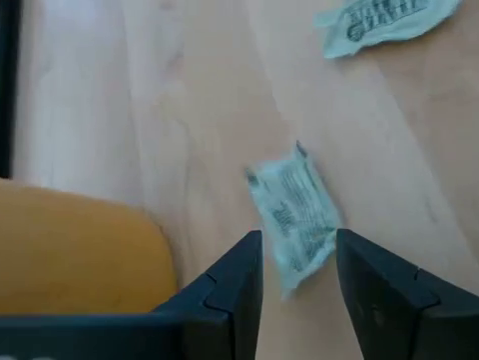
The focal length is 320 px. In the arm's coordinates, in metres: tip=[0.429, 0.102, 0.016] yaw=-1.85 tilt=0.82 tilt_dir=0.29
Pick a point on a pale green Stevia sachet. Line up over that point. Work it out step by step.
Pale green Stevia sachet: pixel (291, 200)
Where the gripper would land: (318, 246)
Offset right in the picture ≈ -0.011 m
Offset up in the picture ≈ 0.020 m
Picture right, in the arm's axes = (cos(yaw), sin(yaw)) = (cos(-1.85), sin(-1.85)) = (-0.276, -0.961)
Picture up, in the arm's axes = (-sin(yaw), cos(yaw)) = (0.961, -0.276)
Move = offset right · picture right + offset up · picture up = -0.011 · (-0.276, -0.961) + 0.020 · (0.961, -0.276) = (0.022, 0.005) m
New position = tip + move = (0.429, 0.102) + (0.022, 0.005) = (0.451, 0.107) m
Length of the move = √(0.022² + 0.005²) = 0.023 m
Lined up to begin with (within 0.02 m)? 0.023 ≥ 0.02, so no
